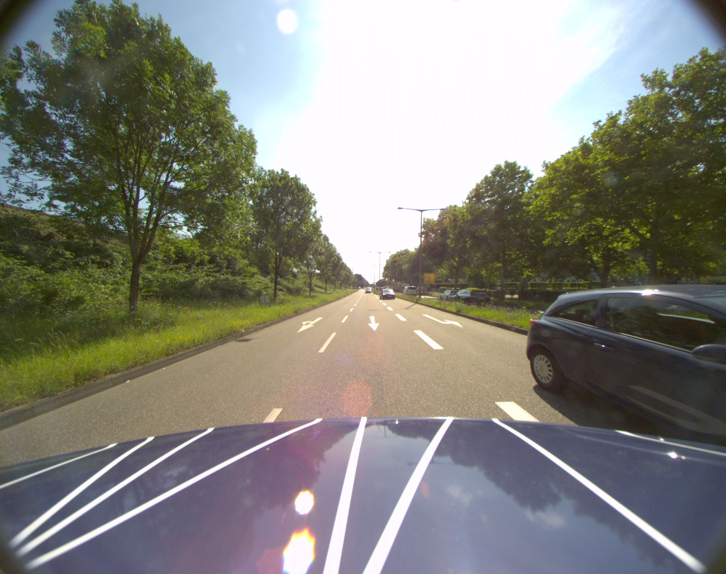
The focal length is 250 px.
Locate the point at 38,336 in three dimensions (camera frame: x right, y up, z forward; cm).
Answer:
(-851, -121, 665)

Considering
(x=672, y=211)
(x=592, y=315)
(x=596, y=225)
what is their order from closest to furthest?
(x=592, y=315) → (x=672, y=211) → (x=596, y=225)

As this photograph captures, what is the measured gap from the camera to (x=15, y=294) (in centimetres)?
841

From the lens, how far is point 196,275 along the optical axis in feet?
65.2

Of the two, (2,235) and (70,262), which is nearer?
(2,235)

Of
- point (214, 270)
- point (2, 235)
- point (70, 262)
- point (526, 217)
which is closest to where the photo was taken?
point (2, 235)

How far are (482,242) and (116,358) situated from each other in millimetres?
26688

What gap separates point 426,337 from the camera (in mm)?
8442

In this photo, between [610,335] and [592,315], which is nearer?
[610,335]

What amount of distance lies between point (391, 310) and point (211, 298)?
1298 cm

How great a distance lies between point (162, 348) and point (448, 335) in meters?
8.17

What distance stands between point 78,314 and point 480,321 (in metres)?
16.3

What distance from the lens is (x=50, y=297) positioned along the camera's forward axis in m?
9.32

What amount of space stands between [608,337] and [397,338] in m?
6.11

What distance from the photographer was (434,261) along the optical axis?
40016mm

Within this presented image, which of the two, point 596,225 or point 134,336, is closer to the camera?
point 134,336

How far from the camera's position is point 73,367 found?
4.52 meters

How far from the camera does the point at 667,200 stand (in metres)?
9.40

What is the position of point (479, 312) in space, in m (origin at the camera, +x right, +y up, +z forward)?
(5.65, -1.09, 12.53)

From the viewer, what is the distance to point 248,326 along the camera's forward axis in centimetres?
995

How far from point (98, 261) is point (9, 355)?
39.1ft

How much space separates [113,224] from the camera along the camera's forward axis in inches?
286

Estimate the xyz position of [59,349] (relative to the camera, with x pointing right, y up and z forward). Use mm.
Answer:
(-6817, -1326, 5703)
